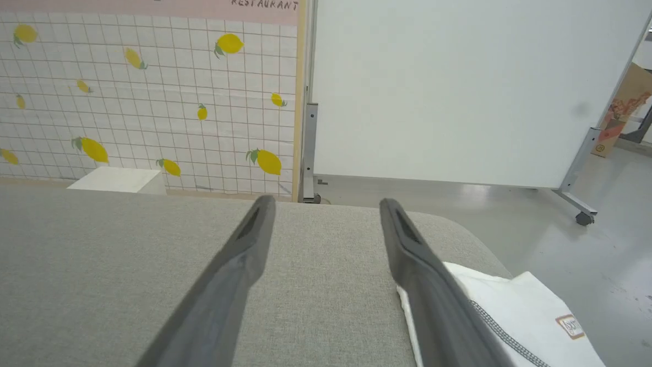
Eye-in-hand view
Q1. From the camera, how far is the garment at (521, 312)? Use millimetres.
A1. 299 mm.

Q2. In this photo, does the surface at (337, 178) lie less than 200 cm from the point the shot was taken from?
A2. Yes.

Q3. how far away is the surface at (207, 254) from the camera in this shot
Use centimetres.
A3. 31.1 cm.

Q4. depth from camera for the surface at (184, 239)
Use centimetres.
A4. 33.0 cm.

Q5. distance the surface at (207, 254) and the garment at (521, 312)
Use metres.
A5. 0.356 m.

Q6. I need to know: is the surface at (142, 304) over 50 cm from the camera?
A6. No.

